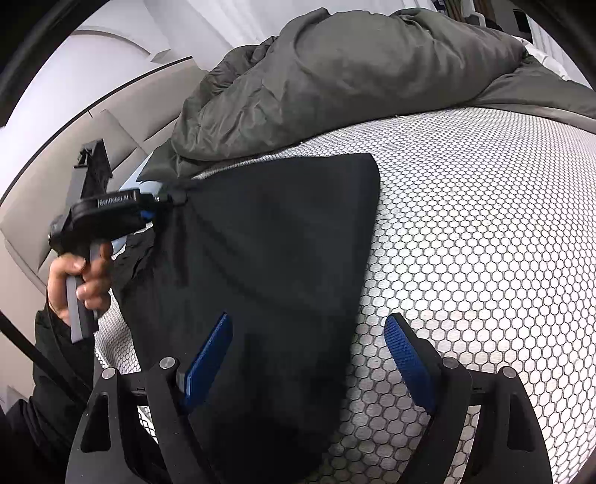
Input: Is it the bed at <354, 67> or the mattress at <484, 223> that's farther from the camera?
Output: Comparing the bed at <354, 67> with the mattress at <484, 223>, the object at greater depth is the bed.
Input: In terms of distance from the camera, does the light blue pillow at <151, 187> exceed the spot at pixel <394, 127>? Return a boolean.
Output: true
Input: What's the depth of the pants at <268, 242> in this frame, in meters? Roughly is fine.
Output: The camera is separated from the pants at <268, 242> by 0.20 meters.
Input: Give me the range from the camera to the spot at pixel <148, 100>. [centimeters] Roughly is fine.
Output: From the viewpoint of this photo, the spot at pixel <148, 100> is 105 centimeters away.
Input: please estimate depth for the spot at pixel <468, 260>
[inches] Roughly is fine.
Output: Looking through the camera, the spot at pixel <468, 260> is about 6 inches away.
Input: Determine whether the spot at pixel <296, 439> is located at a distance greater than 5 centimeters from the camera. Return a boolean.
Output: true
